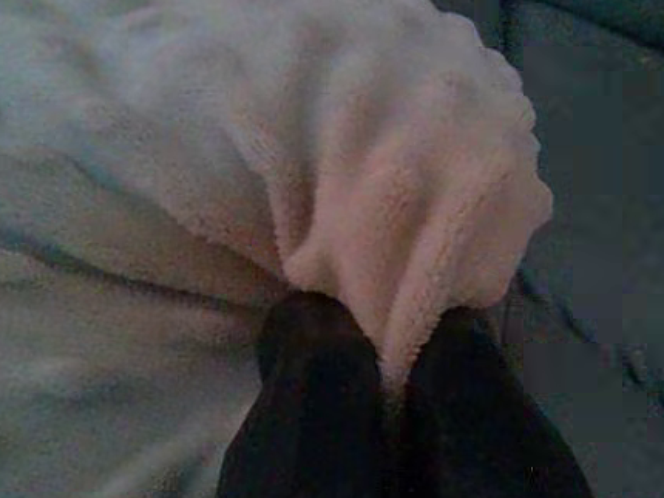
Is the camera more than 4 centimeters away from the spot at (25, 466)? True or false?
True.
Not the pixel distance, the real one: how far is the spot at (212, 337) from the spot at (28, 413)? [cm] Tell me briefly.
~2.7 centimeters
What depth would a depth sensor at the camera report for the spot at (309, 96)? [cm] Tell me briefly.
Maybe 9.8 centimeters.
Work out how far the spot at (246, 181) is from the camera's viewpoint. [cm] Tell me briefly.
Approximately 9.4 centimeters.
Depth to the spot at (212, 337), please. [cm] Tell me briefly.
That's 9.6 centimeters.
